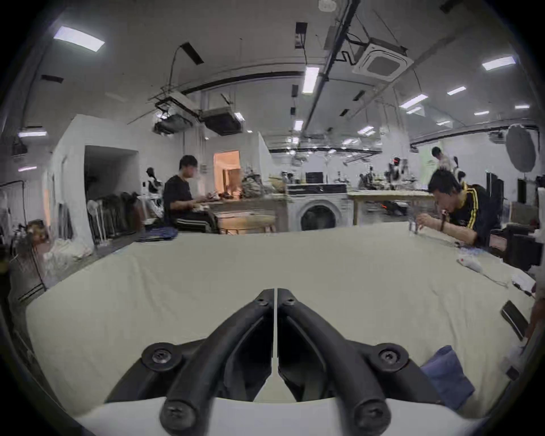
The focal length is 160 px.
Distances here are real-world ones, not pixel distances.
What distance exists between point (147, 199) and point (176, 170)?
2.774 m

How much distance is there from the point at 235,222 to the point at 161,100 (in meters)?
4.640

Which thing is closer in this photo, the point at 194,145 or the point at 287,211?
the point at 287,211

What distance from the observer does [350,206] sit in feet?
5.054

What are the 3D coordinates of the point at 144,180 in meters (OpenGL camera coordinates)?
(-3.860, 1.136, -3.771)

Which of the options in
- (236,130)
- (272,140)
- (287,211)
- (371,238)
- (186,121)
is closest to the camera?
(371,238)

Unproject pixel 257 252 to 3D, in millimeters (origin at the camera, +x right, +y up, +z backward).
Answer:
(-66, -152, -709)

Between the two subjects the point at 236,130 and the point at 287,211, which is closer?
the point at 287,211

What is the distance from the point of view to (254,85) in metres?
5.147

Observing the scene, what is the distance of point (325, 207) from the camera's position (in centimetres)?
149.2

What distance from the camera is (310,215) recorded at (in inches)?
61.35

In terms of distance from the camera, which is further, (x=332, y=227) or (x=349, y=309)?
(x=332, y=227)

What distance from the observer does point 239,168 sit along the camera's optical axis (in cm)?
657.9

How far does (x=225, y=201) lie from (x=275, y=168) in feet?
23.570

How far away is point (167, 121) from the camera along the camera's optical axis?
405.8cm

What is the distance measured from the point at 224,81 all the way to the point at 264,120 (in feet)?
17.091

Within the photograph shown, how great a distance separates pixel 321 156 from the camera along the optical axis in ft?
25.642

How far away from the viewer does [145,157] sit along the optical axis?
3777 millimetres

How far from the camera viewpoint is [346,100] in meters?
6.197

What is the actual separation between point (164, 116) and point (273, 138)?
18.250 feet

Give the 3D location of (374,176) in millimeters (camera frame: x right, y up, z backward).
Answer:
(4176, 1706, -5665)

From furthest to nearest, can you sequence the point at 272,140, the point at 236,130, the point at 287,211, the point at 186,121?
the point at 272,140 > the point at 236,130 > the point at 186,121 > the point at 287,211

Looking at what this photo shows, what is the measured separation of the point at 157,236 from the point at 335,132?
920.7 centimetres
